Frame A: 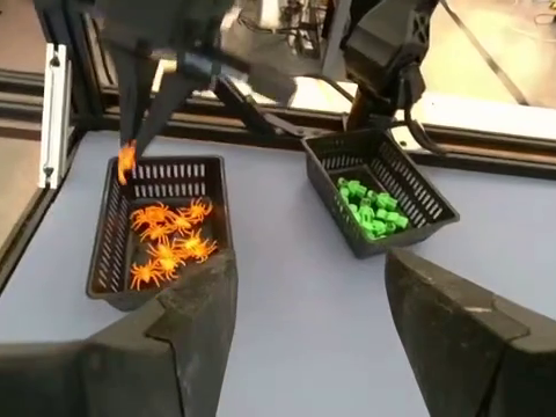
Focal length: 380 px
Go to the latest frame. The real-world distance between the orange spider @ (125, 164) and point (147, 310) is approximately 0.228m.
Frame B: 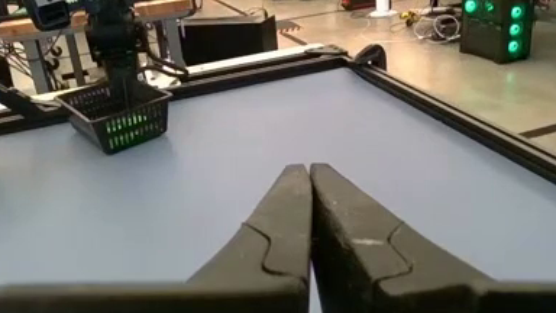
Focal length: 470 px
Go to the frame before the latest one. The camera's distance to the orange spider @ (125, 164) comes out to 0.274m.
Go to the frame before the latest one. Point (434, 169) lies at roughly 0.505m from the camera.
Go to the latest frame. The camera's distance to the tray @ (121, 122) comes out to 0.573m.
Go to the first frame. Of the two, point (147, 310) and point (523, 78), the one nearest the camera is point (147, 310).
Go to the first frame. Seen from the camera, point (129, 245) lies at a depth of 0.358m.
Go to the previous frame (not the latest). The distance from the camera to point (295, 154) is 0.489m.
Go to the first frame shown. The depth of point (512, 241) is 0.437m.
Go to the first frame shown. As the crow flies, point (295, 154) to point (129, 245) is 0.235m.
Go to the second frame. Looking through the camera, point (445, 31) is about 3.806m away.
